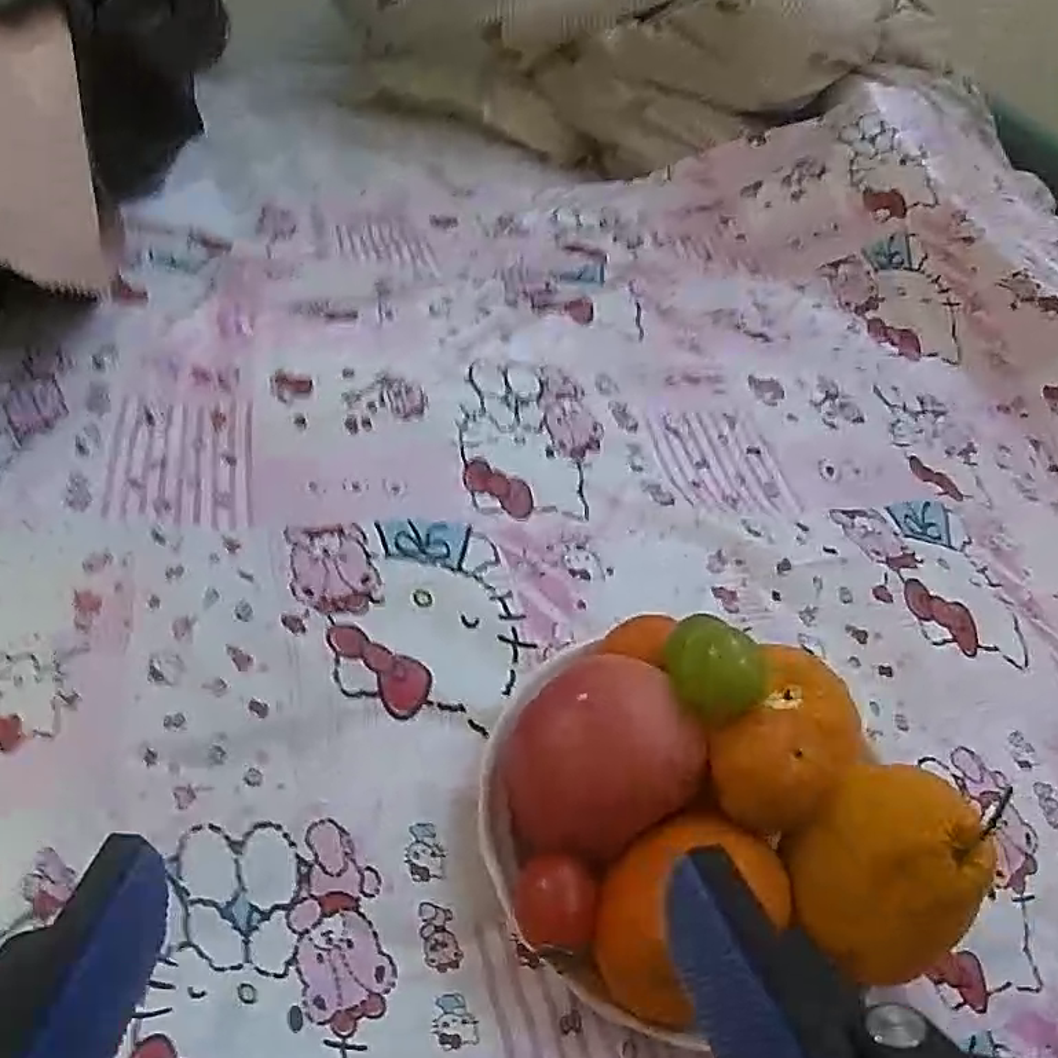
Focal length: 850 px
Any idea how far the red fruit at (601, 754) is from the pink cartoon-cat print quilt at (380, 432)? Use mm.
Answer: Somewhere around 277 millimeters.
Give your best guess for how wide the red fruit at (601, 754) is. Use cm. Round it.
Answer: I'd estimate 7 centimeters.
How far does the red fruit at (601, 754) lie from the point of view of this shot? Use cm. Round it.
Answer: Looks like 29 centimeters.
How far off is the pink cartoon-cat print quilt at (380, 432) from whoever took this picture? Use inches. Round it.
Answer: Maybe 20 inches.
